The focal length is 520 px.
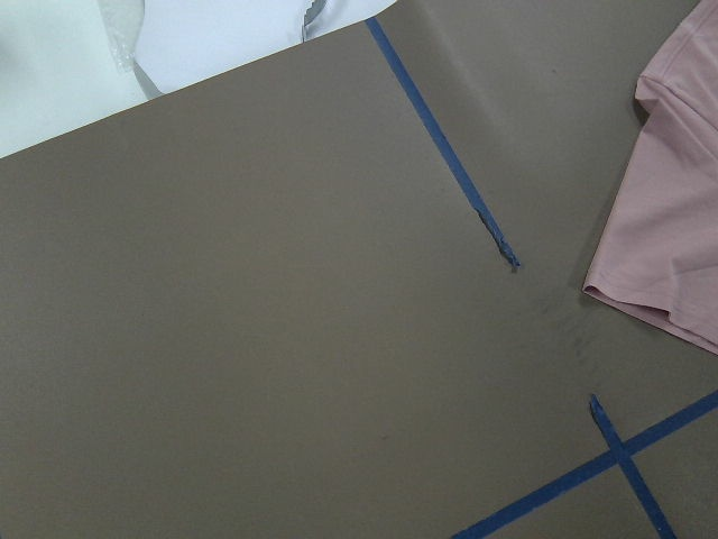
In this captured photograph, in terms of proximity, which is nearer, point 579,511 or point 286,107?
point 579,511

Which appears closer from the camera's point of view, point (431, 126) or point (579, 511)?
point (579, 511)

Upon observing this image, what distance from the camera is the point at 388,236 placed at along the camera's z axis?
15.91 inches

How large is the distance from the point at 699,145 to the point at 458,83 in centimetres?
20.6

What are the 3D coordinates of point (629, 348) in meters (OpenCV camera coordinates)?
(0.199, 0.056, 0.383)

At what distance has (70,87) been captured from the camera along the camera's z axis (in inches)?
21.38

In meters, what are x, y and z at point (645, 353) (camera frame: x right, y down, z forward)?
(0.210, 0.059, 0.383)

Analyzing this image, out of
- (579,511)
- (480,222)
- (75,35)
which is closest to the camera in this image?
(579,511)

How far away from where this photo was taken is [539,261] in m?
0.401

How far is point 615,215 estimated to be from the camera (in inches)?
16.22

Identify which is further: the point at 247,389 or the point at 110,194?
the point at 110,194

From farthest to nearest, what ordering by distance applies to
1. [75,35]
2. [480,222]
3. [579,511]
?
[75,35]
[480,222]
[579,511]

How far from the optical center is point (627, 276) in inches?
15.59

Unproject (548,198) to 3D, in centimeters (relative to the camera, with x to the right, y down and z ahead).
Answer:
(15.0, -5.9, 41.5)

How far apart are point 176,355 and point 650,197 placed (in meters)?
0.386

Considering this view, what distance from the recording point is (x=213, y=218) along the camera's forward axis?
0.406 m

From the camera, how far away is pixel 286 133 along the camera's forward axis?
427mm

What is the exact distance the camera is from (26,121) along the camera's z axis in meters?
0.531

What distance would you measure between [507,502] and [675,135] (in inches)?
12.80

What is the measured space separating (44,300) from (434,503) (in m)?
0.317

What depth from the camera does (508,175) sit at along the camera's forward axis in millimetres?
420

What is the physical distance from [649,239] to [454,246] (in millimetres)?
152

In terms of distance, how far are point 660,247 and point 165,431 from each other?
1.288ft
